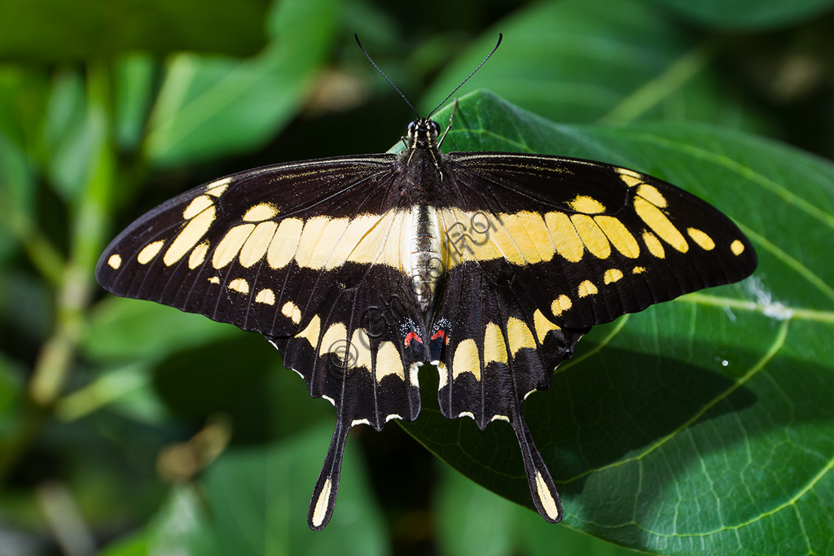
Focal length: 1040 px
[INFO] true length of the butterfly at (426, 273) (meters): 0.109
[INFO] the butterfly at (426, 273) camera distance (meters): 0.178
